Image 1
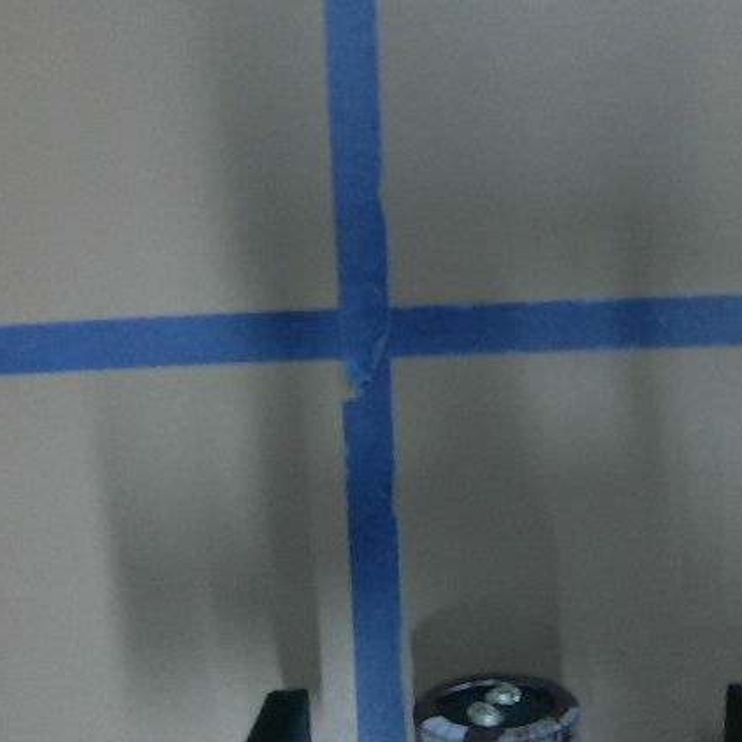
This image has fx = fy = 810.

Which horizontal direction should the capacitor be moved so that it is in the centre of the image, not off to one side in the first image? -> Left.
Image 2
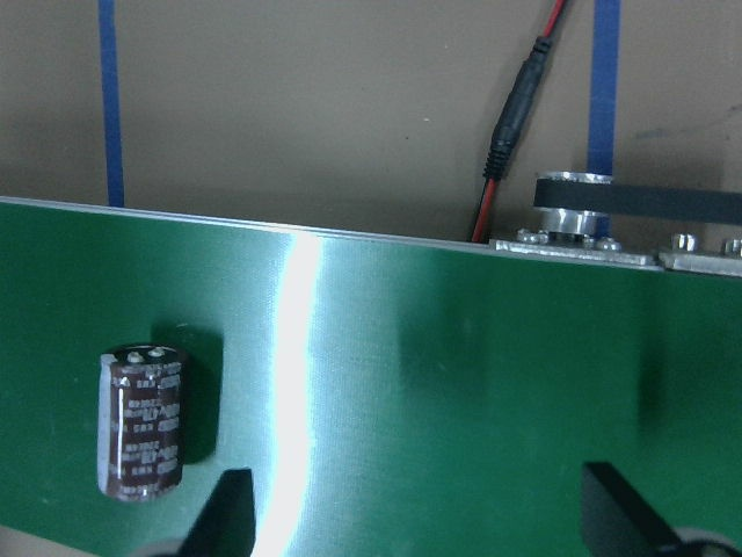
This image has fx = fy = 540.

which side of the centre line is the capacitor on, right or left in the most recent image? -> Left.
